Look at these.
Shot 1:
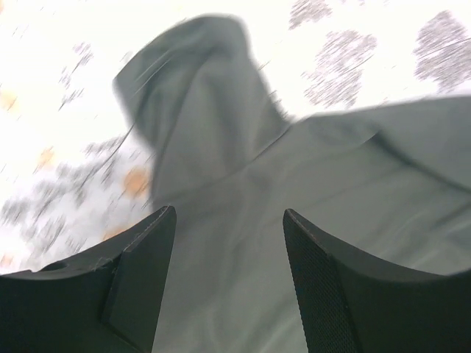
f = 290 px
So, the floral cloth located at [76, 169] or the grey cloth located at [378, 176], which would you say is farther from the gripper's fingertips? grey cloth
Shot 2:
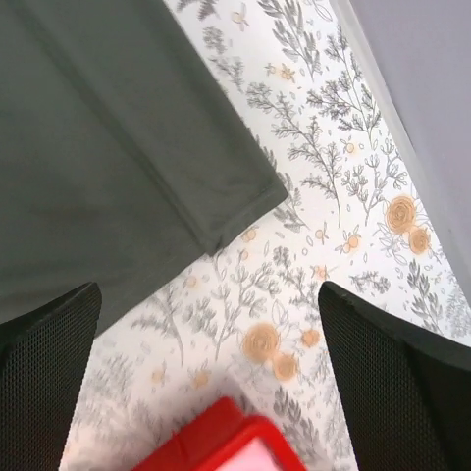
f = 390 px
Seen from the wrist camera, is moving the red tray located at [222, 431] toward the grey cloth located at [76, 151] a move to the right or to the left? left
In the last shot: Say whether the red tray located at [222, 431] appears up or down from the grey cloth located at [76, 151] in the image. down
